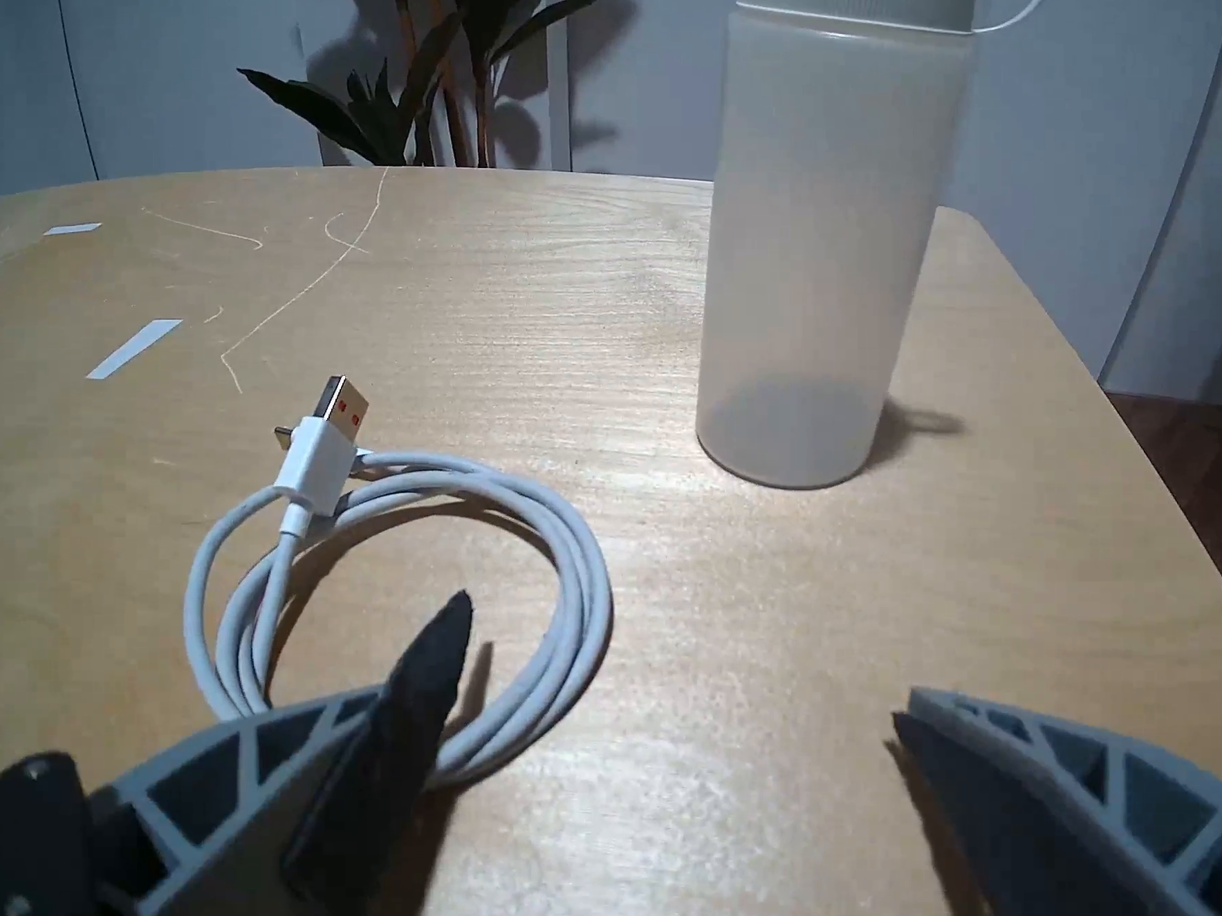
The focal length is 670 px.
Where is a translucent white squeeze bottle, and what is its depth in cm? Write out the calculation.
Location: (831, 200)
Endpoints: (720, 143), (952, 163)
Apparent size = √((952 - 720)² + (163 - 143)²) = 233 px
True size ≈ 4.8 cm
Depth = focal length · true size / apparent size = 670 · 4.8 / 233 = 13.8 cm
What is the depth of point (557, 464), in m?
0.18
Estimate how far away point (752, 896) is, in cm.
10.4
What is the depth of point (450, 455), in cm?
17.2
